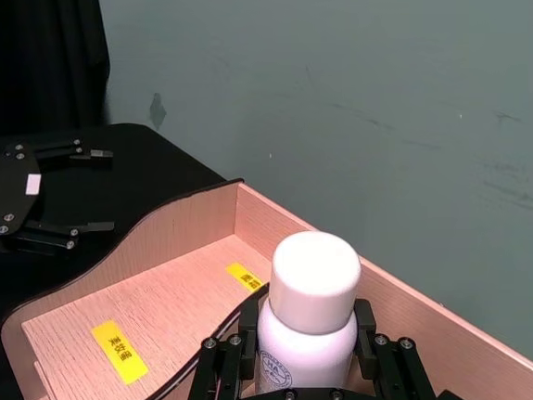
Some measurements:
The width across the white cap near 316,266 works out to 31 mm.
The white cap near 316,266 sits 133 mm from the camera.
